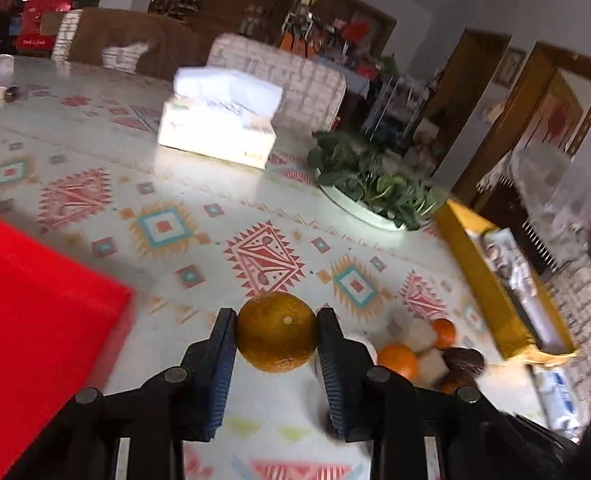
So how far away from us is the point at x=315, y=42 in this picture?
2381 mm.
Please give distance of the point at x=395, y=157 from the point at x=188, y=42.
3150 mm.
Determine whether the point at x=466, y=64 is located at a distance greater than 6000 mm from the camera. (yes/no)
No.
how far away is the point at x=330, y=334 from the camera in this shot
99 mm.
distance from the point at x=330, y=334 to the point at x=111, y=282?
118 mm.
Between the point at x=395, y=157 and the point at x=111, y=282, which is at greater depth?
The point at x=395, y=157.
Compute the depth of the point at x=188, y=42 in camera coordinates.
663 mm.
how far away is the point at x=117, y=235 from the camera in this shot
209 mm.
